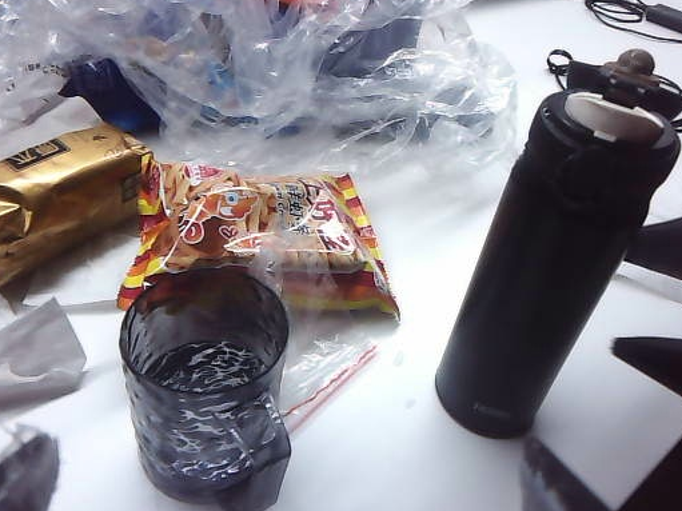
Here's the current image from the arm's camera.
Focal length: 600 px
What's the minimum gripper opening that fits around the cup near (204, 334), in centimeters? approximately 6.4 centimeters
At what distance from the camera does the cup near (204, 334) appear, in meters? approximately 0.332 meters
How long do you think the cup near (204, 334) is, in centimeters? approximately 11.8 centimeters
